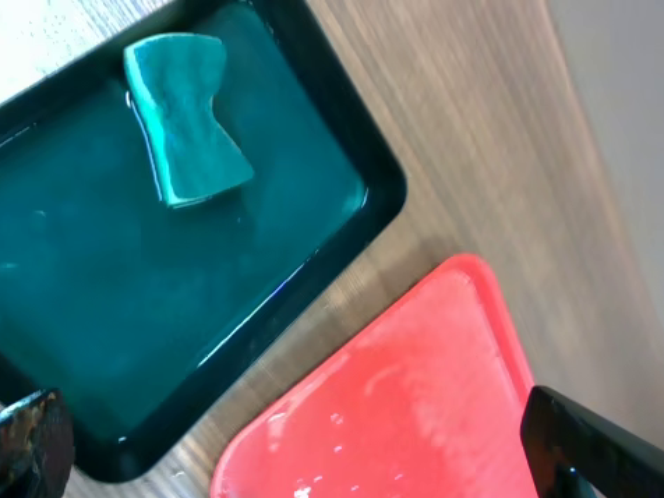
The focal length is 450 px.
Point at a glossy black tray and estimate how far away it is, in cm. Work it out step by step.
Location: (10, 255)
Edges: (42, 82), (225, 388)
Apparent size = √((225 − 42)² + (388 − 82)²) = 357 px
Real size ≈ 20.1 cm
Depth = focal length × real size / apparent size = 450 × 20.1 / 357 = 25.3 cm
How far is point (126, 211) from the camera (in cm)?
26.7
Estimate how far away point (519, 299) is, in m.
0.451
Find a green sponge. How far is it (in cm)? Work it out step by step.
Location: (175, 63)
Edges: (168, 35), (212, 195)
Apparent size = √((212 − 168)² + (195 − 35)²) = 166 px
Real size ≈ 8.7 cm
Depth = focal length × real size / apparent size = 450 × 8.7 / 166 = 23.6 cm
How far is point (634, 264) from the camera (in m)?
0.555
